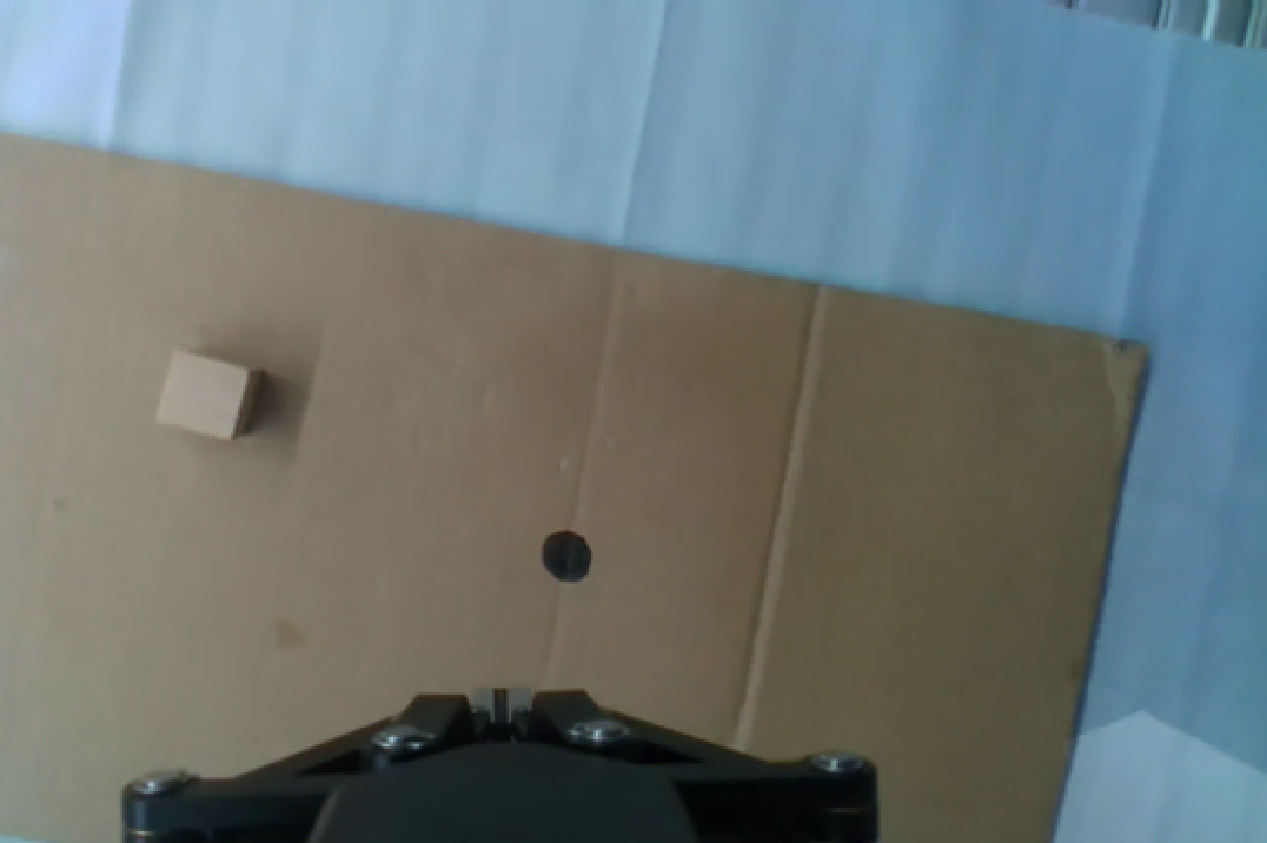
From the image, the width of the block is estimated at 3.5 centimetres.
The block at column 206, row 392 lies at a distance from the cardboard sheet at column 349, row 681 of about 13.6 centimetres.
